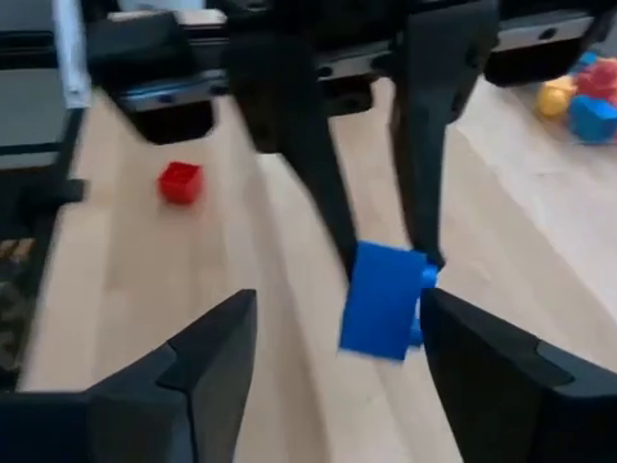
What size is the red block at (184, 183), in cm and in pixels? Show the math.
Actual span ≈ 3.9 cm
Edges: (158, 178), (202, 187)
Apparent span = √((202 − 158)² + (187 − 178)²) = 45 px
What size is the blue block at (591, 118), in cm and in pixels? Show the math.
Actual span ≈ 5.7 cm
Edges: (570, 106), (615, 133)
Apparent span = √((615 − 570)² + (133 − 106)²) = 52 px
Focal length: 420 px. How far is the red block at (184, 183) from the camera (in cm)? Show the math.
Depth = focal length × actual span ÷ apparent span = 420 × 3.9 ÷ 45 = 36.4 cm
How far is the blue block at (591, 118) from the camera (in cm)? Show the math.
Depth = focal length × actual span ÷ apparent span = 420 × 5.7 ÷ 52 = 46.0 cm
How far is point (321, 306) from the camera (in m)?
0.311
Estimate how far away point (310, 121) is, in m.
0.133
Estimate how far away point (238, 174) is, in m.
0.413
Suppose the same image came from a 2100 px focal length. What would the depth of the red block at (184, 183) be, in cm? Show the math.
Depth = focal length × actual span ÷ apparent span = 2100 × 3.9 ÷ 45 = 182.0 cm
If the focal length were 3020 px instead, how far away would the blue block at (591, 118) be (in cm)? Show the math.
Depth = focal length × actual span ÷ apparent span = 3020 × 5.7 ÷ 52 = 331.0 cm
